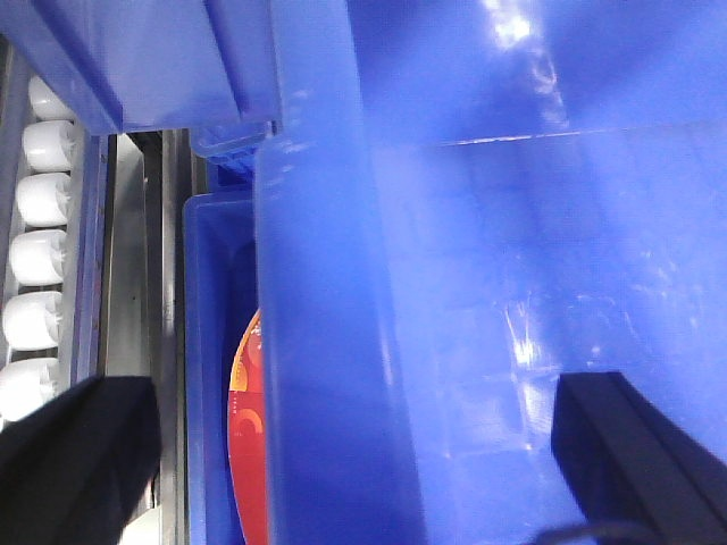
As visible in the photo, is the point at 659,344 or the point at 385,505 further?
the point at 659,344

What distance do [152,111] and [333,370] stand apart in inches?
9.11

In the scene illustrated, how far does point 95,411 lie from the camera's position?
9.6 centimetres

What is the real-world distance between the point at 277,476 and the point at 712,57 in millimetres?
272

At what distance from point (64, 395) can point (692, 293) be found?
28.6 cm

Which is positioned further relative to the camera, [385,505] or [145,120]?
[145,120]

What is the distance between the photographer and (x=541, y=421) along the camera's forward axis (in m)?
0.258

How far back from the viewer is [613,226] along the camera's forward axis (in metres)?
0.294

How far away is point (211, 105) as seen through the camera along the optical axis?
0.278 metres

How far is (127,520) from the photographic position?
10.4cm

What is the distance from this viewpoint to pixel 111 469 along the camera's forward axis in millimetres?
90

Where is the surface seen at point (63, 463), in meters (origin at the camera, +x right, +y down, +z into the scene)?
(-0.042, 0.032, 0.084)

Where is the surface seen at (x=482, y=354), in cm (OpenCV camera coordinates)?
(6.3, 5.1, 26.8)

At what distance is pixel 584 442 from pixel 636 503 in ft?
0.062

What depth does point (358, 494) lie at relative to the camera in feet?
0.290

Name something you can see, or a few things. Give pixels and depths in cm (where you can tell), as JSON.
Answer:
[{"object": "bin", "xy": [489, 285], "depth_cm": 28.0}, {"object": "rail", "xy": [172, 285]}]

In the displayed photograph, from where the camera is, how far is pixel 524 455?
25.3 centimetres

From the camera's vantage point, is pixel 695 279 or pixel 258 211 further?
pixel 695 279
